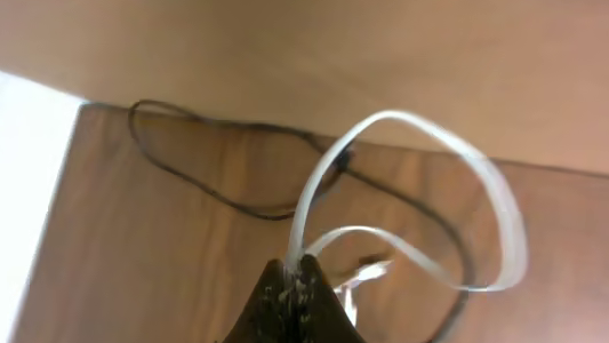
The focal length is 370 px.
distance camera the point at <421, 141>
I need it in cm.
37.1cm
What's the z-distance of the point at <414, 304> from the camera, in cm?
36.4cm
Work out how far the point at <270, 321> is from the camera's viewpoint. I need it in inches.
2.6in
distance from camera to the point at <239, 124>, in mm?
468mm
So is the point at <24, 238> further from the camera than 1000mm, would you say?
no
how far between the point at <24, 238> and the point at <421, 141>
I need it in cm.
57.9cm
